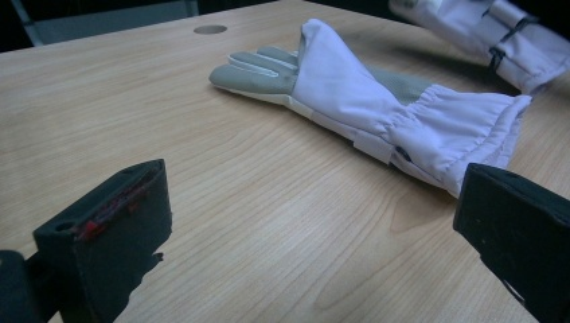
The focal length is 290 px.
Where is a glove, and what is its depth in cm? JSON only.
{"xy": [424, 127], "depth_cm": 17.8}
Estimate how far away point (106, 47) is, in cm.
37.9
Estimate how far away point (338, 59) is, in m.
0.220
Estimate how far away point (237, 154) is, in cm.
20.5
